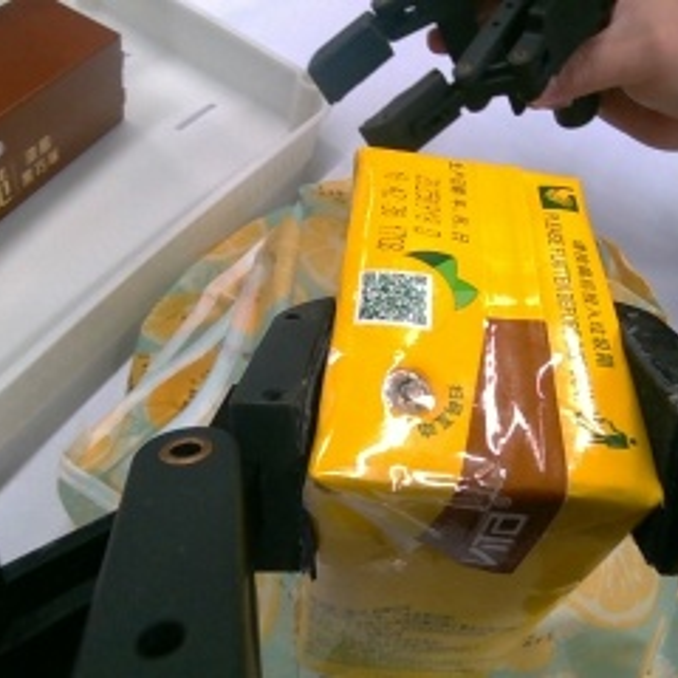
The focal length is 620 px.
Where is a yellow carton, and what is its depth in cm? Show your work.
Position in the image: (484, 487)
Opposite edges: (323, 407), (648, 452)
Size in the image = √((648 − 323)² + (452 − 407)²) = 328 px
Physical size ≈ 4.2 cm
Distance = focal length × physical size / size in the image = 620 × 4.2 / 328 = 7.9 cm
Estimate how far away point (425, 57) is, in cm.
47.1
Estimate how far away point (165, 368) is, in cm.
23.6
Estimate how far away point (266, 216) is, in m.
0.322
